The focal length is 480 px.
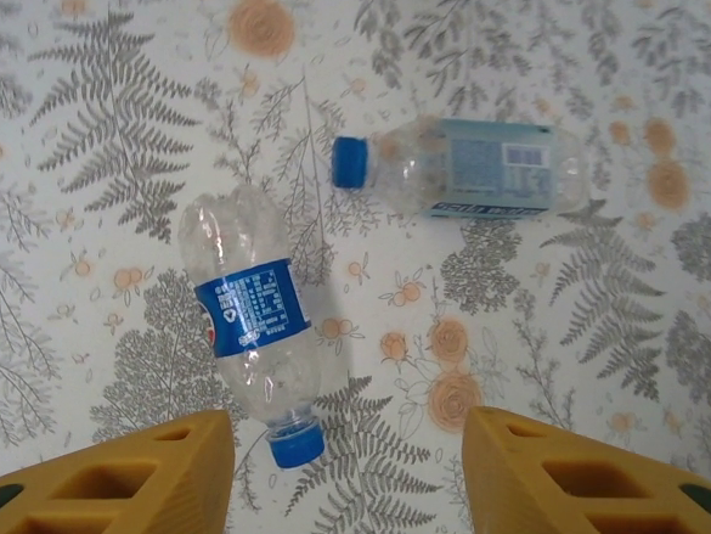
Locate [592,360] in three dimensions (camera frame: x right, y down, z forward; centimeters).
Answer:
(17.4, 6.9, 35.4)

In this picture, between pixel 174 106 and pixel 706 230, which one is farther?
pixel 706 230

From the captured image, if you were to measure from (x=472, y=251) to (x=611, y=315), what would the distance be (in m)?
0.121

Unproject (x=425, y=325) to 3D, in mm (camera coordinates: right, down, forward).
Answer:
(48, 40, 330)

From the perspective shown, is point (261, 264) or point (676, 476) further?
point (261, 264)

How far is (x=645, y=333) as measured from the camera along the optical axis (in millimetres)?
367

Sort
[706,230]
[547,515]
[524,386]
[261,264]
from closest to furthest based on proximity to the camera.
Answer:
[547,515]
[261,264]
[524,386]
[706,230]

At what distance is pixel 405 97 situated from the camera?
1.144 ft

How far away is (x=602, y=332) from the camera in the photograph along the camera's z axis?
35.9 cm

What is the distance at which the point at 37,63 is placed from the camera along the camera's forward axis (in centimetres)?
29.5

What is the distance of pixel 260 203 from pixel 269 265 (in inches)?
1.68

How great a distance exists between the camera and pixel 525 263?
1.157 feet

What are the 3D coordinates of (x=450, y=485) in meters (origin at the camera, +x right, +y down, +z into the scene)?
(0.063, 0.145, 0.319)

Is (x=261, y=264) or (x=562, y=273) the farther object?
(x=562, y=273)

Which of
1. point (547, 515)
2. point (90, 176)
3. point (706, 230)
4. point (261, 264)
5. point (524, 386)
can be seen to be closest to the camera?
point (547, 515)

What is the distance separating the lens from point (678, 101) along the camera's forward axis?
40.4cm

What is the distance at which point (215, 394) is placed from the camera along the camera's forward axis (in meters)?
0.294

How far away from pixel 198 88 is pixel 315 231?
0.408 feet

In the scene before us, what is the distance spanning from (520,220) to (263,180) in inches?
7.46

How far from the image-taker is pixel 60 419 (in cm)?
27.4

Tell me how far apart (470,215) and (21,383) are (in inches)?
11.67

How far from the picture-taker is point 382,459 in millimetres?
312

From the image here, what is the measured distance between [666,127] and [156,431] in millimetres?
454
